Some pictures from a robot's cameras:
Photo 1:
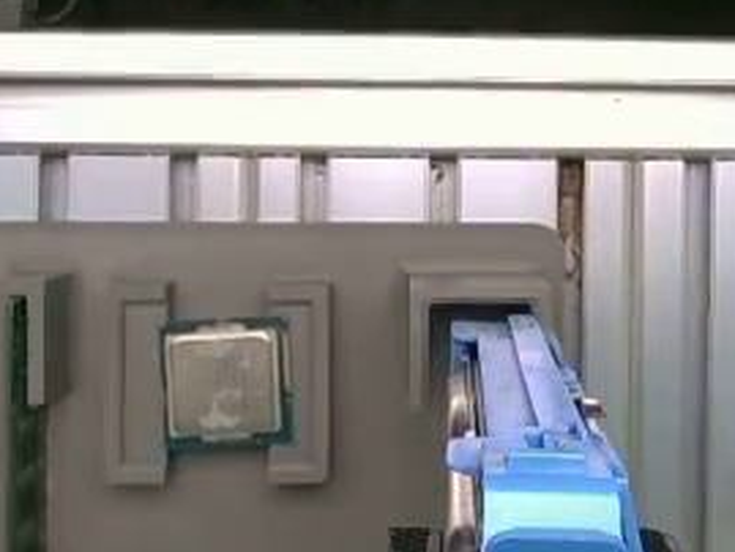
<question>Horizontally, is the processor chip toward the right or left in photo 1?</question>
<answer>Left.</answer>
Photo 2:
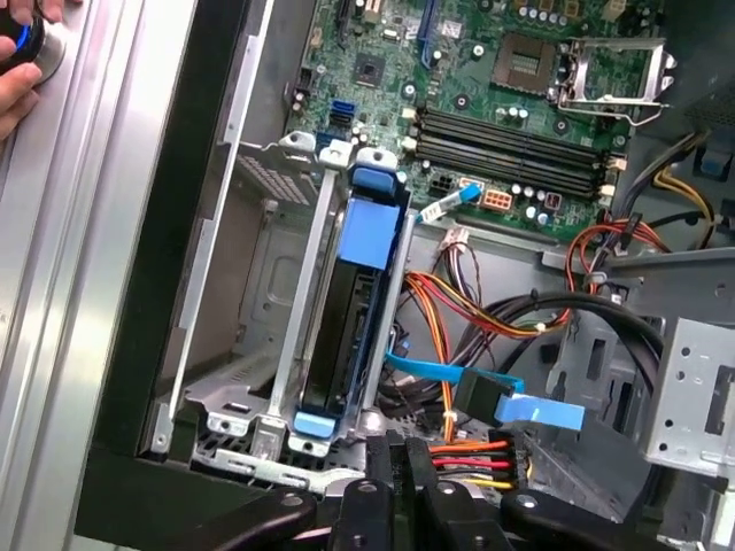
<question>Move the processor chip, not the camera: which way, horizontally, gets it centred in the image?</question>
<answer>Left.</answer>
